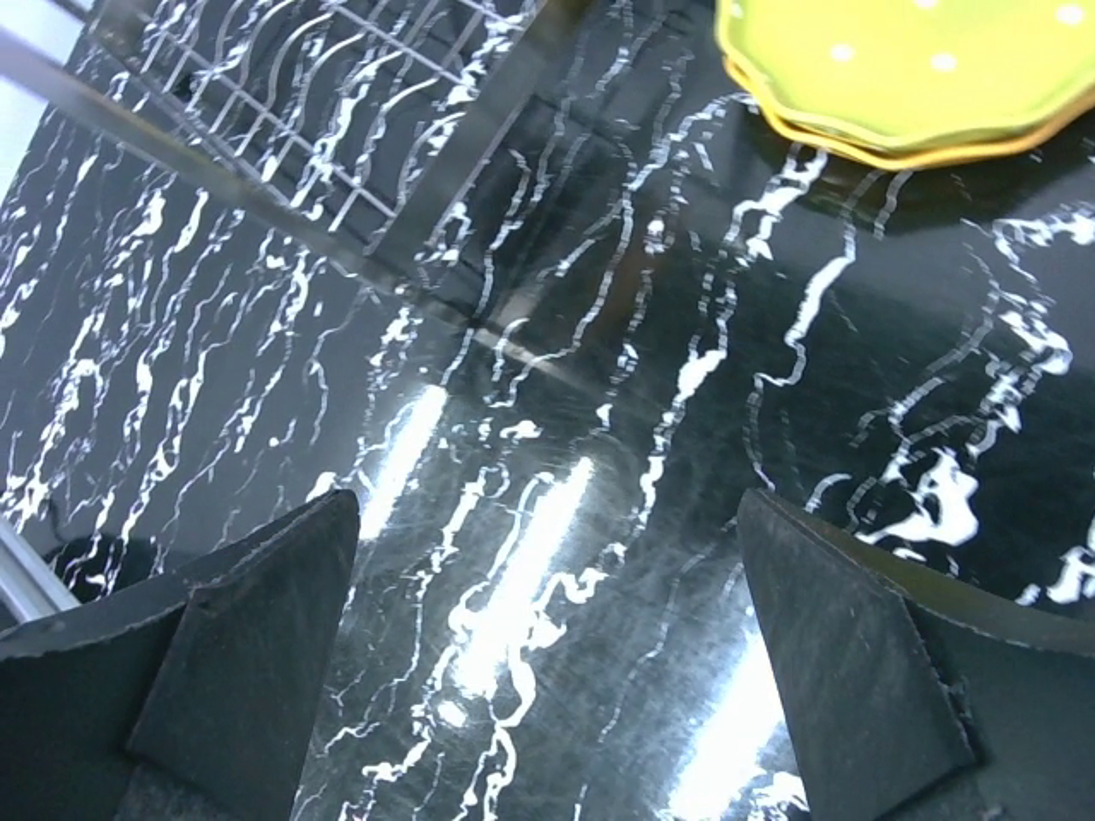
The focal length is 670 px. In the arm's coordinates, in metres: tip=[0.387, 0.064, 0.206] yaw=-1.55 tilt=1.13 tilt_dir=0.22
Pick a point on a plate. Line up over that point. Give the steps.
Plate: at (892, 76)
Going straight down, the gripper lands at: (710, 538)
Error right in the picture ≈ 0.101 m
Error up in the picture ≈ 0.198 m
Picture right, in the arm's axes = (cos(yaw), sin(yaw)) = (cos(-1.55), sin(-1.55)) = (0.021, -1.000)
Picture up, in the arm's axes = (-sin(yaw), cos(yaw)) = (1.000, 0.021)
Move = error right * picture right + error up * picture up = 0.101 * (0.021, -1.000) + 0.198 * (1.000, 0.021) = (0.200, -0.097) m
New position = tip + move = (0.387, 0.064) + (0.200, -0.097) = (0.587, -0.033) m
Length of the move = sqrt(0.200^2 + (-0.097)^2) = 0.222 m
Lined up before moving (within 0.02 m)? 0.222 >= 0.02, so no
